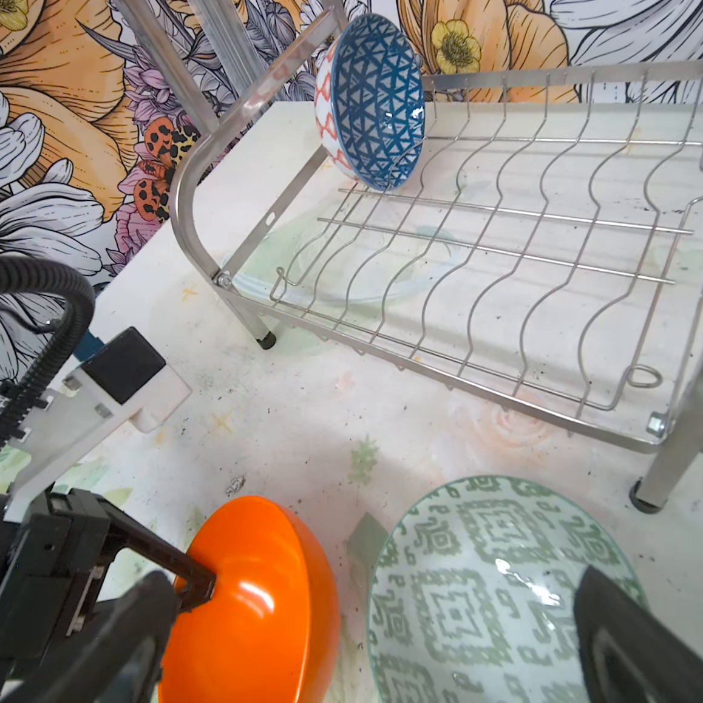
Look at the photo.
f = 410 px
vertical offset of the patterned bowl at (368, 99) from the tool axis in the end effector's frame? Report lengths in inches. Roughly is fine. up: 5
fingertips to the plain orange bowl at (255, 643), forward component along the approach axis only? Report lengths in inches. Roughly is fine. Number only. 3
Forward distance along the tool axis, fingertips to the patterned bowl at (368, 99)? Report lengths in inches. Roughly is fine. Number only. 15
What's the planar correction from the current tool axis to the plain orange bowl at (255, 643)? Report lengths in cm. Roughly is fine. left: 6, then down: 14
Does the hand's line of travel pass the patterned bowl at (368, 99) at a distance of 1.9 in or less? No.
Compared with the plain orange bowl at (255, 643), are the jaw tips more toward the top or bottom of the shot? Top.
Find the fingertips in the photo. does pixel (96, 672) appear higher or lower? Lower.
